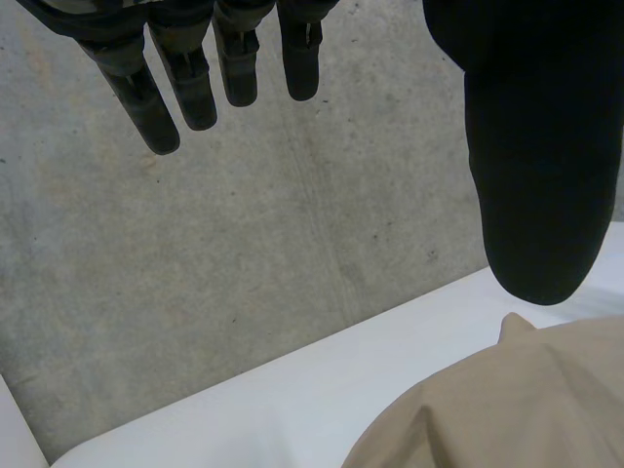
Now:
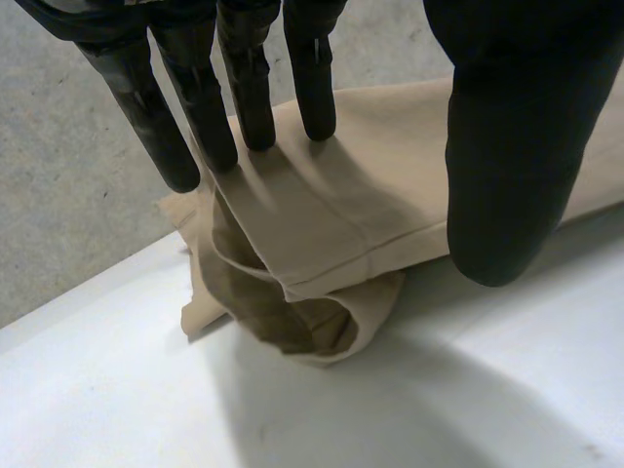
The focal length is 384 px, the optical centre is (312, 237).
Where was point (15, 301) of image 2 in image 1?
[146, 399]
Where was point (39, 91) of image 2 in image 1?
[206, 238]
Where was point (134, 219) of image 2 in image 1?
[251, 343]
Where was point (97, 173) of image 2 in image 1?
[232, 303]
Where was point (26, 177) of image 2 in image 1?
[180, 302]
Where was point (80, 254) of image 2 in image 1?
[203, 367]
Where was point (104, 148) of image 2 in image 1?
[242, 284]
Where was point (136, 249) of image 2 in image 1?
[247, 368]
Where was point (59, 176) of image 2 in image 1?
[204, 303]
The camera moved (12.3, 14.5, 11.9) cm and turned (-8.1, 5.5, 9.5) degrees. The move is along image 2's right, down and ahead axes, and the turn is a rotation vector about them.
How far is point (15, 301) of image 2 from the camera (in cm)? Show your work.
Same point in image 1: (146, 399)
Lens distortion: small
Without the rotation = (146, 399) rotated by (8.1, -5.5, -9.5) degrees = (136, 371)
Shift in x = 136 - 15 = 121 px
Pixels from centre = 136 - 312 = -176 px
Depth = (focal length * move right - pixels from centre * move ahead) / shift = (384 * 12.3 - (-176) * 11.9) / 121 = (4723.2 - (-2094.4)) / 121 = 6817.6 / 121 = 56.3 cm
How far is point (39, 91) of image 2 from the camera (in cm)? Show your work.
Same point in image 1: (206, 238)
Lens distortion: small
Without the rotation = (206, 238) rotated by (8.1, -5.5, -9.5) degrees = (162, 204)
Shift in x = 162 - 39 = 123 px
Pixels from centre = 162 - 312 = -150 px
Depth = (focal length * move right - pixels from centre * move ahead) / shift = (384 * 12.3 - (-150) * 11.9) / 123 = (4723.2 - (-1785)) / 123 = 6508.2 / 123 = 52.9 cm
